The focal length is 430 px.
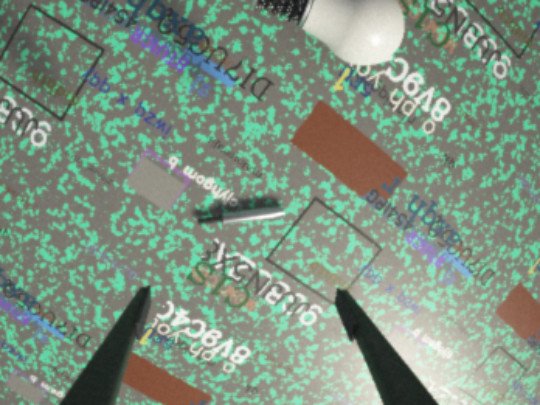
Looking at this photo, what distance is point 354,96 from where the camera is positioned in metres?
0.22

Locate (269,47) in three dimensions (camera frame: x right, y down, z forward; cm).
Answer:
(0.1, -8.1, 21.2)

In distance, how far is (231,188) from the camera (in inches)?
9.08

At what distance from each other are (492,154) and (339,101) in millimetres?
105

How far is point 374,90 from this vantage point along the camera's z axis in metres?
0.22

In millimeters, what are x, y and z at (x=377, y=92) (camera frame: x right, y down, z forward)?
(60, -60, 223)

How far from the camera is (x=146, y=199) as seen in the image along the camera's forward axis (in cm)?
22.8

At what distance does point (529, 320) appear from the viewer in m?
0.28

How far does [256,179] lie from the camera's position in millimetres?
230

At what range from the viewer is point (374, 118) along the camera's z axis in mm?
227

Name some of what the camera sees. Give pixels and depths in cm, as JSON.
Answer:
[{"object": "plug", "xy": [244, 216], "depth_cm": 22.9}, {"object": "bulb", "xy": [335, 13], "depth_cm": 17.6}]

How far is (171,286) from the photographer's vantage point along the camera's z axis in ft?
0.80
